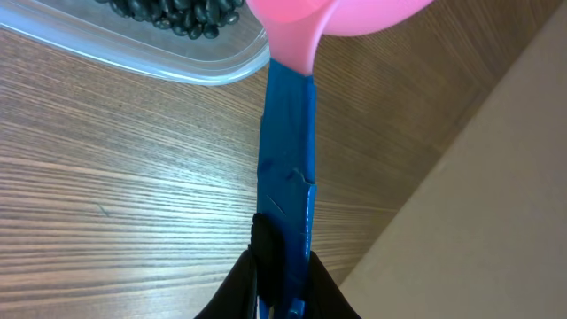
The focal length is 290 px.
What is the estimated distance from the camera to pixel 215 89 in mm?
217

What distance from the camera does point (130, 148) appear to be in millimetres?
211

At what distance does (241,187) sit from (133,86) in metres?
0.14

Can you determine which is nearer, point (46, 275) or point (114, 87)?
point (114, 87)

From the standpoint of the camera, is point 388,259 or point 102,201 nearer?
point 102,201

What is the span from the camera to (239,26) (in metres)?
0.16

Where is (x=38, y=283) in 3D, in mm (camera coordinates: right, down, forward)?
(-200, 103, 235)

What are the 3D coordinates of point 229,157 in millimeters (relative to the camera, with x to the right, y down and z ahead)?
(-46, -2, 258)

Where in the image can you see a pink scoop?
(341, 19)

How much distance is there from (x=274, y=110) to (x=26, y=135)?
182 mm

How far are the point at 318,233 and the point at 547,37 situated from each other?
16.26 inches

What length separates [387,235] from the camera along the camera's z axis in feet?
1.64

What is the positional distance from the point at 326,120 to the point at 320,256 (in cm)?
24.1

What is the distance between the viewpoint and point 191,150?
0.24m

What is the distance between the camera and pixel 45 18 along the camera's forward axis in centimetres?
10.0

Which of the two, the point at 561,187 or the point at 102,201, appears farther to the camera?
the point at 561,187

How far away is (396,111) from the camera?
1.104 feet

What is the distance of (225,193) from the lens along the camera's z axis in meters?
0.28
